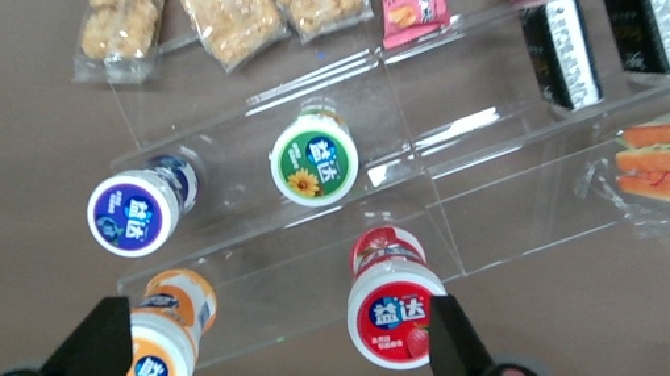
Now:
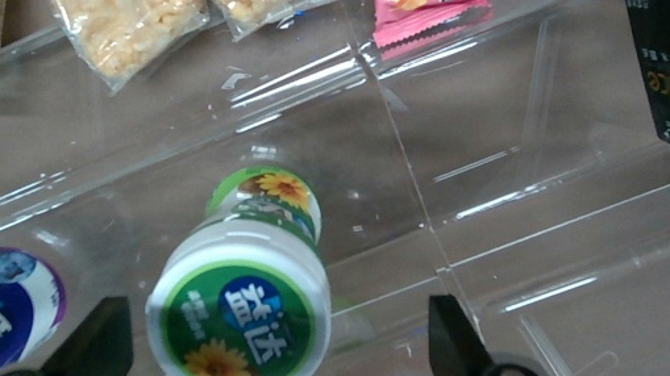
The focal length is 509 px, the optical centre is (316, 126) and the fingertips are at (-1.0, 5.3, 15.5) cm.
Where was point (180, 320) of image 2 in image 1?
[287, 158]
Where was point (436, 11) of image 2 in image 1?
[419, 28]
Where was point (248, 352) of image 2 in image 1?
[318, 176]
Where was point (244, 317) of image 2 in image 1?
[317, 157]
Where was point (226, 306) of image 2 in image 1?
[309, 151]
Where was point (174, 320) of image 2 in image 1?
[284, 158]
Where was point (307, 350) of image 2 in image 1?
[346, 177]
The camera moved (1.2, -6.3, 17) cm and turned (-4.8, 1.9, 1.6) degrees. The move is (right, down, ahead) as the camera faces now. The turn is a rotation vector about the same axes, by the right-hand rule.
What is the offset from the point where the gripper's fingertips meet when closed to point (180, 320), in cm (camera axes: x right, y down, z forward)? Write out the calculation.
Same point in image 1: (287, 158)
Lens distortion: small
With the camera's turn undone = (287, 158) rotated by (4.8, -1.9, -1.6) degrees = (270, 116)
Shift in y = 116 - 320 = -204 px
Pixels from centre = 116 - 126 = -10 px
Depth = (focal length × move down - pixels from centre × move ahead) / shift = (509 × (-6.3) - (-10) × 17) / (-204) = (-3206.7 - (-170)) / (-204) = -3036.7 / (-204) = 14.9 cm
Right of the camera = (x - centre x) × depth / focal length = (180 - 316) × 14.9 / 509 = -4.0 cm
Down from the camera = (y - centre y) × depth / focal length = (320 - 126) × 14.9 / 509 = 5.7 cm
Offset = (right, down, depth) - fingertips = (-4.0, 5.7, 14.9) - (-1.0, 5.3, 15.5) = (-3.0, 0.4, -0.6) cm
Is that point where the fingertips would close? maybe
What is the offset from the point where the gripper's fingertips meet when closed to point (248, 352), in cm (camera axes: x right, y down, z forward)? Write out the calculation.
Same point in image 1: (318, 176)
Lens distortion: small
With the camera's turn undone = (318, 176) rotated by (4.8, -1.9, -1.6) degrees = (302, 133)
Shift in y = 133 - 352 = -219 px
Pixels from centre = 133 - 126 = 7 px
Depth = (focal length × move down - pixels from centre × move ahead) / shift = (509 × (-6.3) - 7 × 17) / (-219) = (-3206.7 - 119) / (-219) = -3325.7 / (-219) = 15.2 cm
Right of the camera = (x - centre x) × depth / focal length = (248 - 316) × 15.2 / 509 = -2.0 cm
Down from the camera = (y - centre y) × depth / focal length = (352 - 126) × 15.2 / 509 = 6.7 cm
Offset = (right, down, depth) - fingertips = (-2.0, 6.7, 15.2) - (-1.0, 5.3, 15.5) = (-1.0, 1.4, -0.3) cm
Is that point where the fingertips would close? maybe
